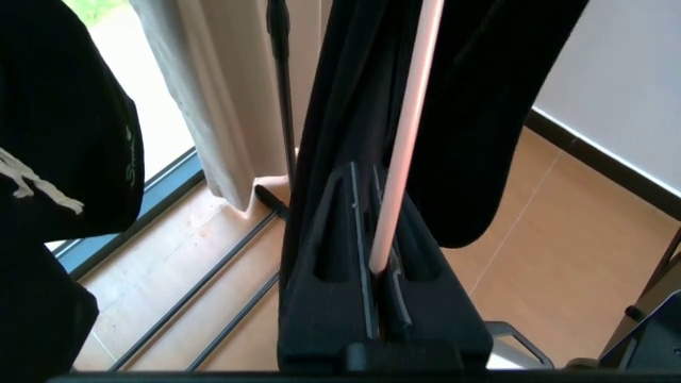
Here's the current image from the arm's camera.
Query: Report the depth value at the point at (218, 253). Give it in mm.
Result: In camera coordinates, the point at (218, 253) has a depth of 1148 millimetres.
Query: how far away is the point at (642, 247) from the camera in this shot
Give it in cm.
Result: The camera sees the point at (642, 247) at a depth of 121.2 centimetres.
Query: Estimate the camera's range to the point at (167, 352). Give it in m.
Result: The point at (167, 352) has a depth from the camera of 1.002 metres.
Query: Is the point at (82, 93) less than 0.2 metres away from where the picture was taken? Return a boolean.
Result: False
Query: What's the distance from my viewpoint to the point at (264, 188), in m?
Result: The distance between the lens and the point at (264, 188) is 1.234 metres.
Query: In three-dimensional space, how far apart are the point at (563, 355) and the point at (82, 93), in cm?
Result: From the point at (563, 355) to the point at (82, 93) it is 133.9 centimetres.
